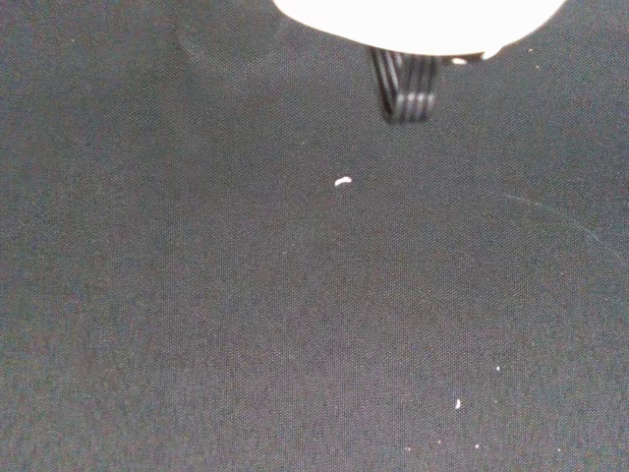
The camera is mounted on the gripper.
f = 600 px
**The surface at (174, 211) and the surface at (76, 451): distance?
1) 143mm
2) 94mm**
2)

**Estimate the camera's range to the surface at (45, 41).
1) 415mm
2) 214mm**
2)

**what is distance of the surface at (174, 211) to the camera
1) 325mm
2) 220mm**
2)

